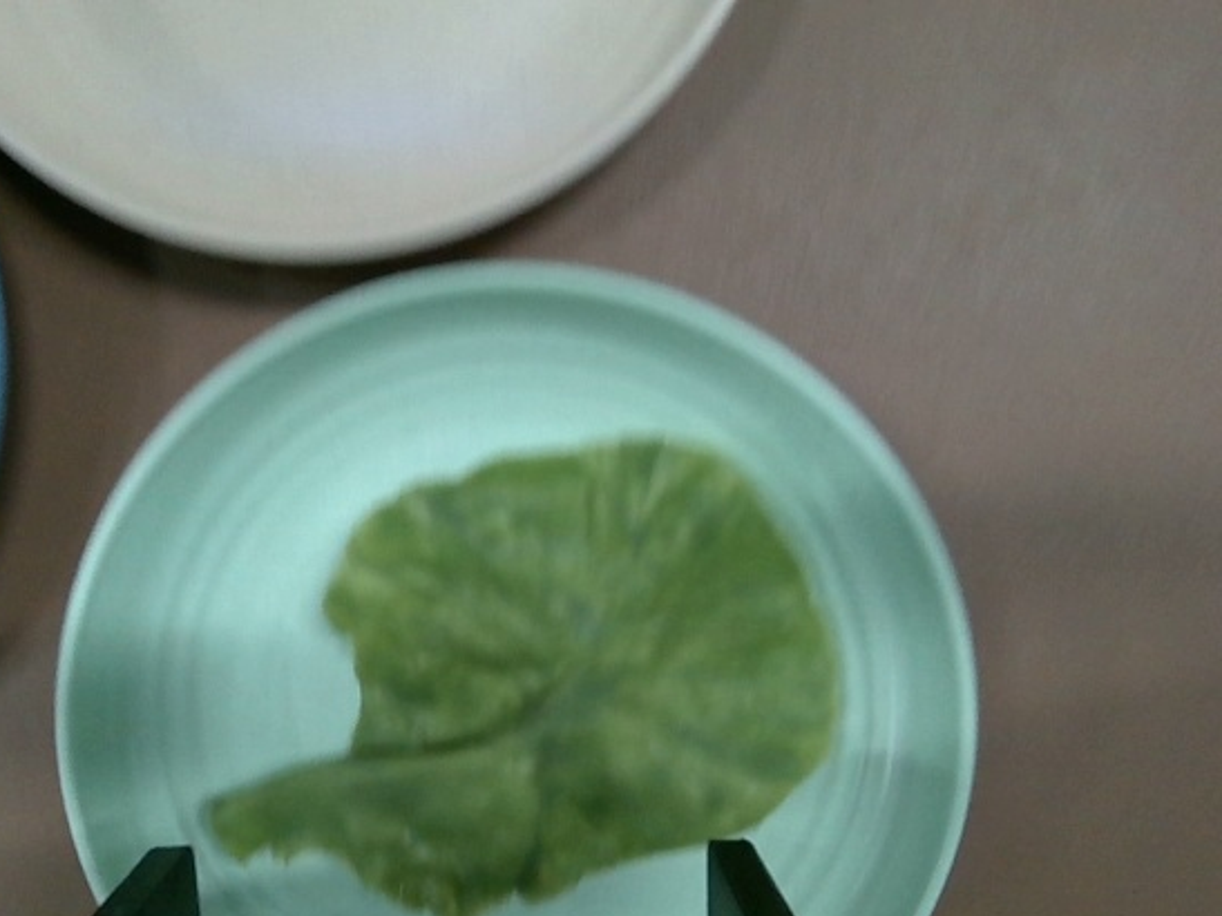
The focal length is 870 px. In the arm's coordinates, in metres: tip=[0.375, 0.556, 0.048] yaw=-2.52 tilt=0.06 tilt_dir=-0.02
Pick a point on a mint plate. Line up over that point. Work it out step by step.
Mint plate: at (150, 581)
Where the gripper would land: (471, 789)
Gap right in the image ≈ -0.068 m
Gap up in the image ≈ 0.050 m
Image right, in the arm's axes = (cos(yaw), sin(yaw)) = (cos(-2.52), sin(-2.52)) = (-0.813, -0.582)
Image up, in the arm's axes = (-sin(yaw), cos(yaw)) = (0.582, -0.813)
Move = gap right × image right + gap up × image up = -0.068 × (-0.813, -0.582) + 0.050 × (0.582, -0.813) = (0.084, -0.001) m
New position = tip + move = (0.375, 0.556) + (0.084, -0.001) = (0.459, 0.555) m
Distance to move = √(0.084² + (-0.001)²) = 0.084 m
Already lined up (within 0.02 m)? 0.084 ≥ 0.02, so no
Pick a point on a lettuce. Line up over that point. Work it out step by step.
Lettuce: at (575, 671)
Where the gripper would land: (471, 789)
Gap right in the image ≈ 0.024 m
Gap up in the image ≈ 0.027 m
Image right, in the arm's axes = (cos(yaw), sin(yaw)) = (cos(-2.52), sin(-2.52)) = (-0.813, -0.582)
Image up, in the arm's axes = (-sin(yaw), cos(yaw)) = (0.582, -0.813)
Move = gap right × image right + gap up × image up = 0.024 × (-0.813, -0.582) + 0.027 × (0.582, -0.813) = (-0.004, -0.036) m
New position = tip + move = (0.375, 0.556) + (-0.004, -0.036) = (0.371, 0.520) m
Distance to move = √((-0.004)² + (-0.036)²) = 0.036 m
Already lined up (within 0.02 m)? 0.036 ≥ 0.02, so no
